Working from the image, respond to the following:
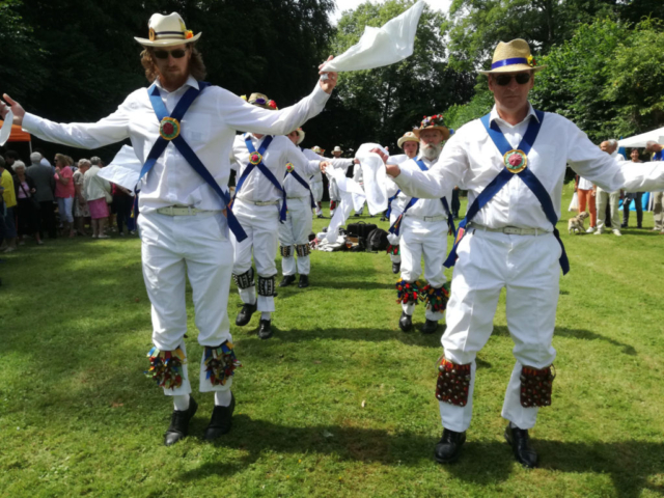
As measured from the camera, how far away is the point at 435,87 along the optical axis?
140ft

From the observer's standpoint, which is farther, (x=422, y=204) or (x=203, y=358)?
(x=422, y=204)

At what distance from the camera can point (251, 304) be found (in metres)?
6.22

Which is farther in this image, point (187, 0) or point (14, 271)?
point (187, 0)

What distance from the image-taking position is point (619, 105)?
2038cm

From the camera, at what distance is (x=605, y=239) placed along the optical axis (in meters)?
12.4

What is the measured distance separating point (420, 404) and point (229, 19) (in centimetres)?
2585

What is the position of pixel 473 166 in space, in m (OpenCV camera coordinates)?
(0.94, -0.55, 3.25)

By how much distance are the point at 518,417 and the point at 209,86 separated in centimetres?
316

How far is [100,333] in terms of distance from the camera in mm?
5883

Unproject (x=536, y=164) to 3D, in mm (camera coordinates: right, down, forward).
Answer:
(1278, -527, 3037)

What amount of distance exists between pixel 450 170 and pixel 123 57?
73.0 feet

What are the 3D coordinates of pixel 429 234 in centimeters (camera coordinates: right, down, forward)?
(115, -17, 579)

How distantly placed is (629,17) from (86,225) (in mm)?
28841

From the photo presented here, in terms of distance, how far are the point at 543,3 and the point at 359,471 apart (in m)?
39.0

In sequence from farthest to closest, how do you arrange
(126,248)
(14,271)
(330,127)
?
(330,127), (126,248), (14,271)

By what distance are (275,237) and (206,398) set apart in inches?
87.1

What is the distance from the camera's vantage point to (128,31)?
68.0 ft

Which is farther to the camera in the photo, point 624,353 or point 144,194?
point 624,353

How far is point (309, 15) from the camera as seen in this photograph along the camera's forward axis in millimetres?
30312

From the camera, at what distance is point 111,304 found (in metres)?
7.11

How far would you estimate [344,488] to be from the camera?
313 cm

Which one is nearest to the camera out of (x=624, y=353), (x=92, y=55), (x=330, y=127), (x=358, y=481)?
(x=358, y=481)
